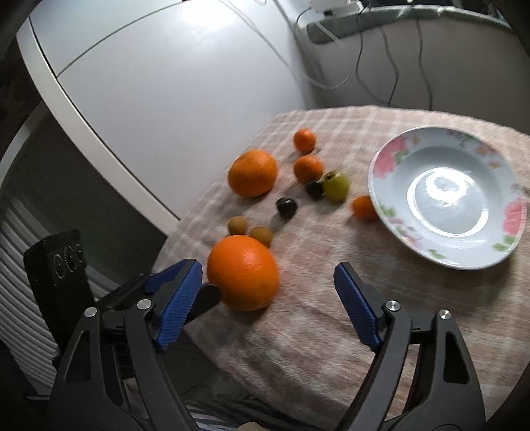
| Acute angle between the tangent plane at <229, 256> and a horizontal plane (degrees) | 13° |
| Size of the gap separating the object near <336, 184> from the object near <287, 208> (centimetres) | 3.5 centimeters |
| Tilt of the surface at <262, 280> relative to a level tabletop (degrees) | 64° |
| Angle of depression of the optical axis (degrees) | 40° |
